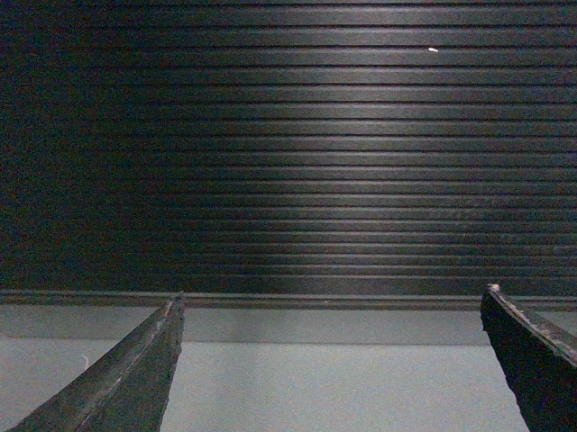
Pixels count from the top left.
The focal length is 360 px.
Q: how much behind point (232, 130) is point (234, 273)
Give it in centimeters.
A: 10.3
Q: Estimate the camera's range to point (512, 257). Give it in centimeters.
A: 57.4
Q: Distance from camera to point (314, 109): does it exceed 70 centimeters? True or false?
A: False.
